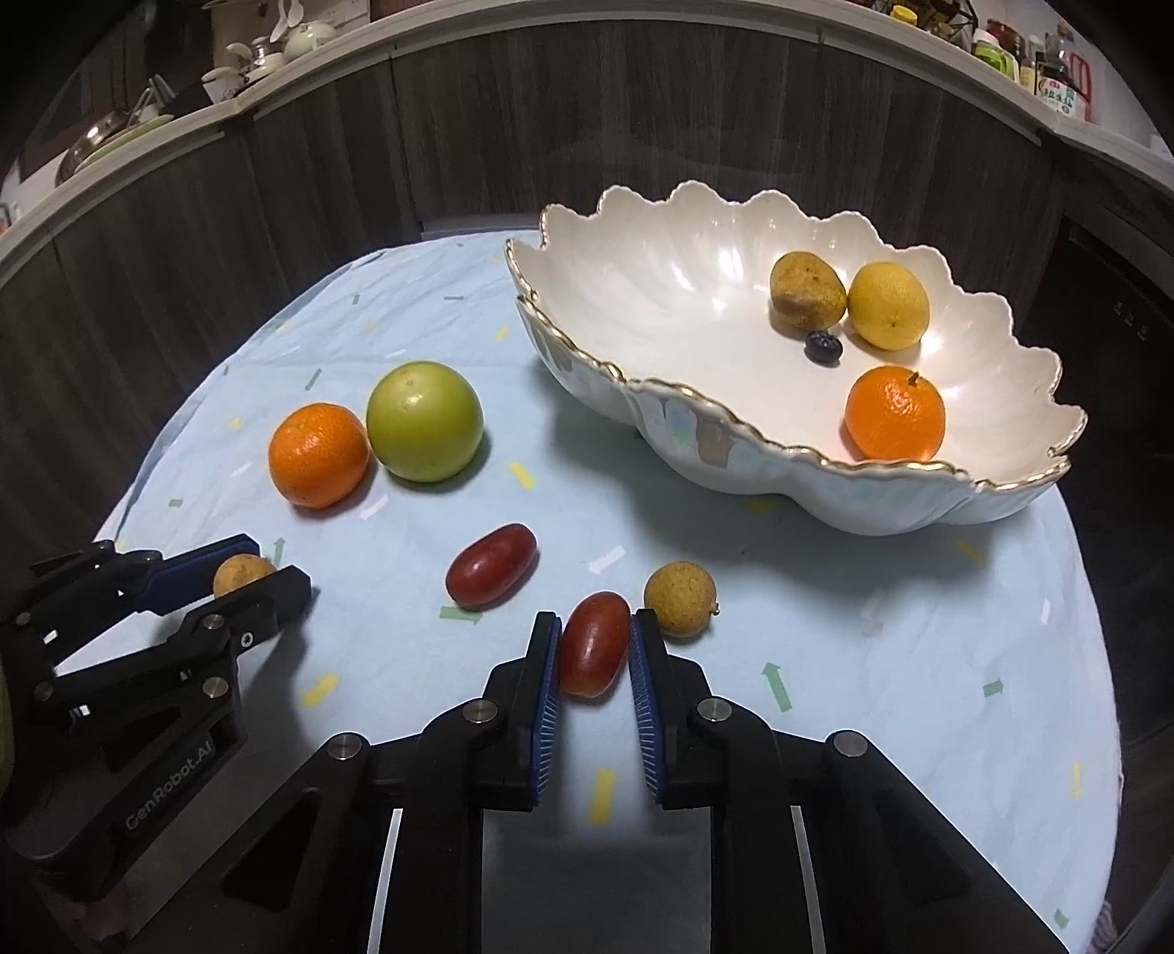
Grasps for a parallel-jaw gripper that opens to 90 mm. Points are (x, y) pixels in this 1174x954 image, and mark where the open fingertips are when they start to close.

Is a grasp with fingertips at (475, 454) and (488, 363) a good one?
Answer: No

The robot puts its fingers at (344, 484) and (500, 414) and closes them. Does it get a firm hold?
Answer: No

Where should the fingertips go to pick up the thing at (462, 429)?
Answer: [[376, 494], [500, 412]]

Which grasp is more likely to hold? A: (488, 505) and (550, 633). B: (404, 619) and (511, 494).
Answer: A

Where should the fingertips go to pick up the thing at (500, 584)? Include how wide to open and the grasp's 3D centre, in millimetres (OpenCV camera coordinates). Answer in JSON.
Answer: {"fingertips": [[467, 534], [528, 617]], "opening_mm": 40, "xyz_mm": [-32, 22, 145]}

